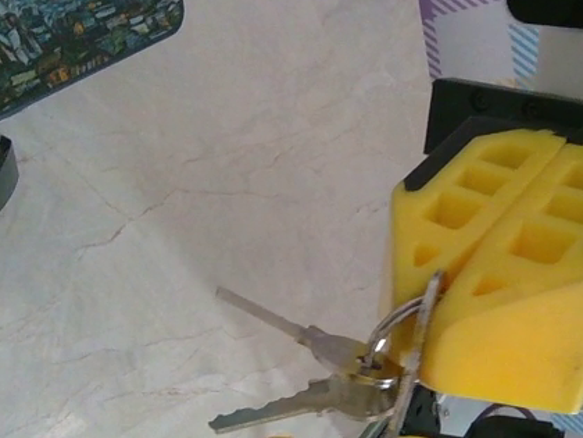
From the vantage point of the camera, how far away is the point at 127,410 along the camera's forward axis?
27.5cm

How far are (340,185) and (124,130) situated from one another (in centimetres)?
20.7

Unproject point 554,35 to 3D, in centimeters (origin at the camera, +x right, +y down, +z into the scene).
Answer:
(7.0, -4.9, 14.3)

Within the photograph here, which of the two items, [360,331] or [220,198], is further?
[360,331]

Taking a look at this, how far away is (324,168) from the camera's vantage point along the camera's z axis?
17.04 inches

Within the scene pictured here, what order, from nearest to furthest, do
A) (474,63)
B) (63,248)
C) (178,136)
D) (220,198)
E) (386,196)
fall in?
(63,248), (178,136), (220,198), (386,196), (474,63)

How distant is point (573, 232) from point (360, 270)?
374 mm

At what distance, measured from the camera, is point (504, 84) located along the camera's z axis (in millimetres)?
645

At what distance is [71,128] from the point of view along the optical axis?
0.264m

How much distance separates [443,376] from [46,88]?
0.480 feet

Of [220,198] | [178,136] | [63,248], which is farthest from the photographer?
[220,198]

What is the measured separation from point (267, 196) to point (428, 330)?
288 mm

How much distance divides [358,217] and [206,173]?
181 mm

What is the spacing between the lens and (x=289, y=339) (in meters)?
0.383

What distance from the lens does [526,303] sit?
8.9 centimetres

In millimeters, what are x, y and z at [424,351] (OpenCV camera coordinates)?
(23, 23, 93)

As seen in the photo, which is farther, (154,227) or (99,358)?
(154,227)

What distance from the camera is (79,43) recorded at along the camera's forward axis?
7.27 inches

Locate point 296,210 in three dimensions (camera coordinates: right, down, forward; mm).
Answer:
(4, -6, 400)

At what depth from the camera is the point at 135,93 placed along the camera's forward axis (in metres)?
0.293

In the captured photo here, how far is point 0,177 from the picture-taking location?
21.0 cm

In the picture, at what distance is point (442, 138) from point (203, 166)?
190 millimetres

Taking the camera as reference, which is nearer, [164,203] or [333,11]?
[164,203]
